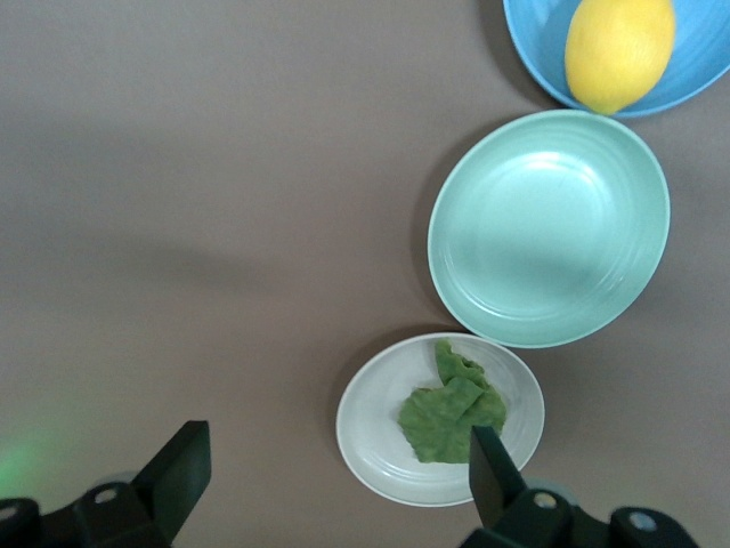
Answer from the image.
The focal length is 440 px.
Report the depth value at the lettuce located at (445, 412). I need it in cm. 41.3 centimeters
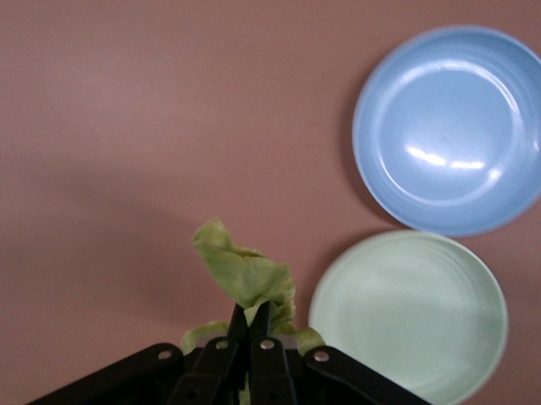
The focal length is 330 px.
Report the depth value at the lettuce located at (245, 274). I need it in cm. 14.6 centimeters
